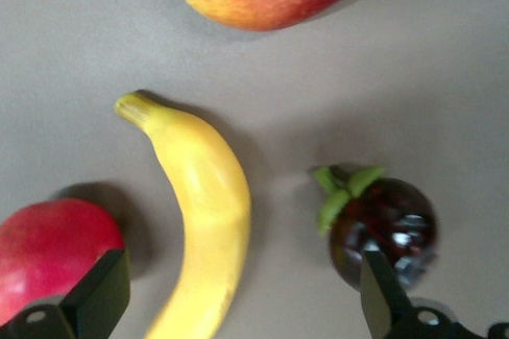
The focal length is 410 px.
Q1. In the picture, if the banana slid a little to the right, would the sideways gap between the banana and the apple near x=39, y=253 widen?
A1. Yes

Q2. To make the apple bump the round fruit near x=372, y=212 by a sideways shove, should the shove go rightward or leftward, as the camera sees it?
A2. Rightward

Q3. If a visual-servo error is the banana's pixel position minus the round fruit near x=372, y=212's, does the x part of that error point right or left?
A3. Left

